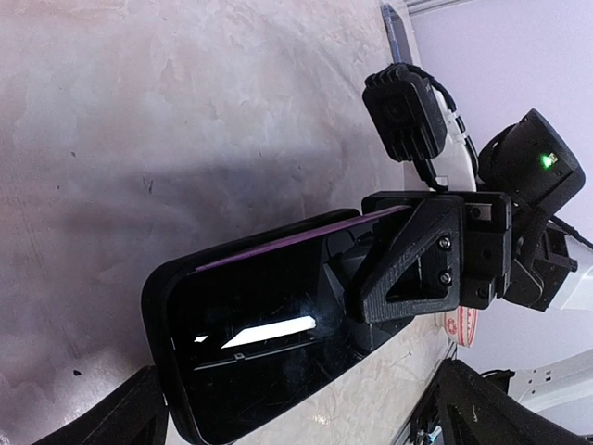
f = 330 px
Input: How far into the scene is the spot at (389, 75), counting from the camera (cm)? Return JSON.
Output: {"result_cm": 15.5}
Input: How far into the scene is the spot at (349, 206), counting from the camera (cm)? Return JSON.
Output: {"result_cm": 26.6}
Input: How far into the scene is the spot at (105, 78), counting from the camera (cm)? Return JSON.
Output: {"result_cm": 11.2}
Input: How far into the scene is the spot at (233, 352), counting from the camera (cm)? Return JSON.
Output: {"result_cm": 10.2}
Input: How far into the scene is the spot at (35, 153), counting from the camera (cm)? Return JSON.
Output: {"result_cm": 9.0}
